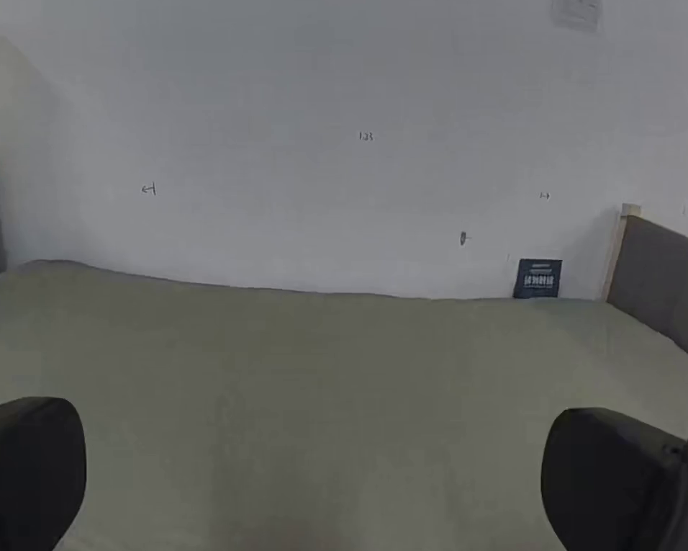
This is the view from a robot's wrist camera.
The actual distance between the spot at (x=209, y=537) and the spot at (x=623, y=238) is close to 1416mm.
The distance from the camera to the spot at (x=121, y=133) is 1037mm.
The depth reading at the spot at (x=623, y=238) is 1192mm.
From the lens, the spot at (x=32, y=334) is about 731mm away.
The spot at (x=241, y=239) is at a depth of 1180mm.
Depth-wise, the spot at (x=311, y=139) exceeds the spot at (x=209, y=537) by 654mm.
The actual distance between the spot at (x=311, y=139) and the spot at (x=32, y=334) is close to 878mm.
